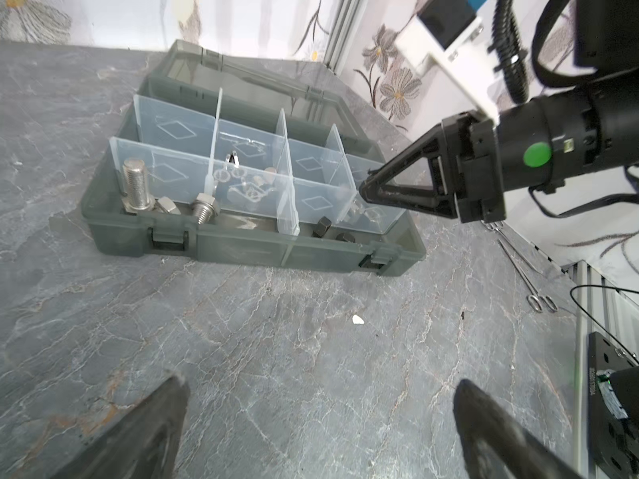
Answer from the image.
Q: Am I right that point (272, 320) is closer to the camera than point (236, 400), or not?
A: No
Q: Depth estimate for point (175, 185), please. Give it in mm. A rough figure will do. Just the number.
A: 235
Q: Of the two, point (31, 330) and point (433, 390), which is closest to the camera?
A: point (31, 330)
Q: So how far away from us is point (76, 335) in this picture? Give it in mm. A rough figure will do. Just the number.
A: 170
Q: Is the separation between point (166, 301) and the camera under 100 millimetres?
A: No
